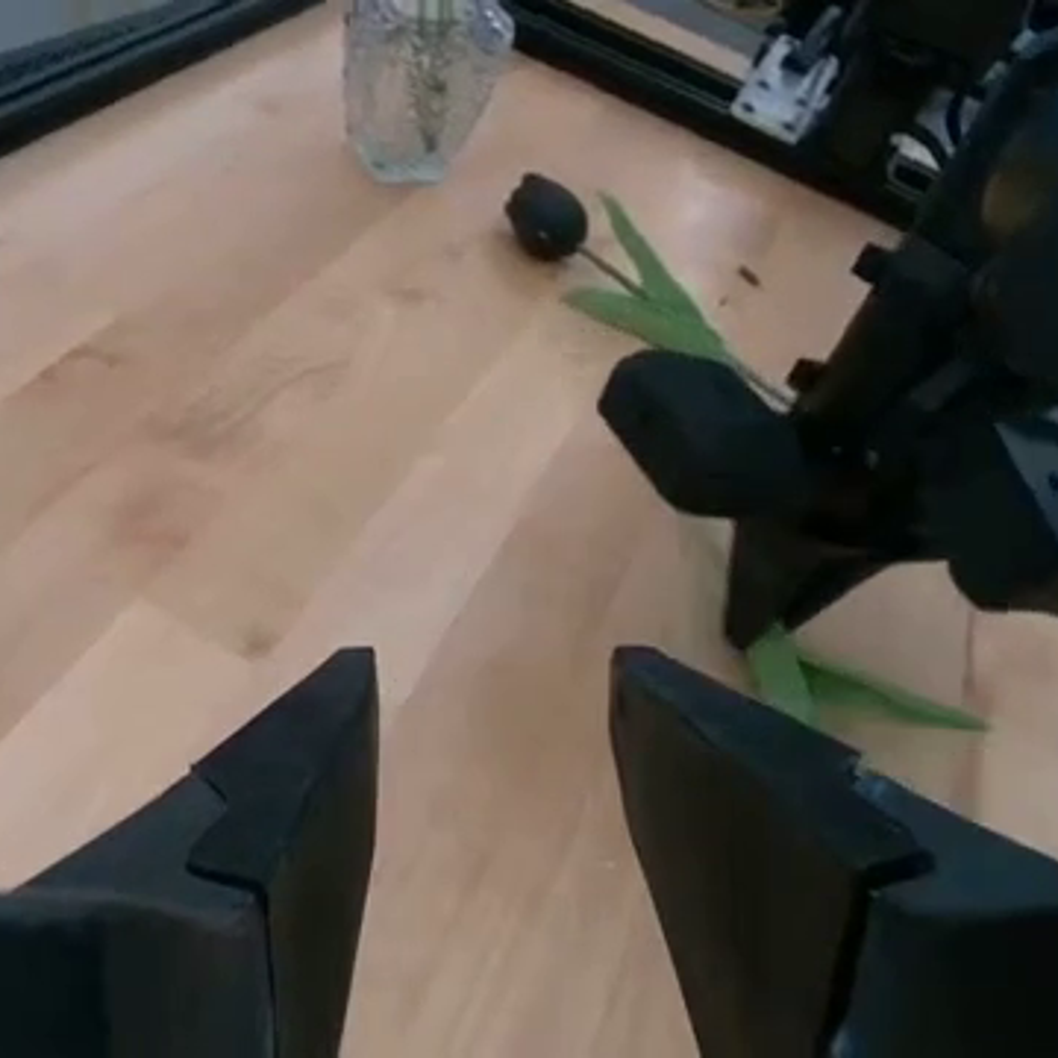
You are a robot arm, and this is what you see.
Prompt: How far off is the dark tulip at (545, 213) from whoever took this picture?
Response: approx. 19.4 in

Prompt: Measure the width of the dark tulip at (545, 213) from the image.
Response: approx. 1.6 in

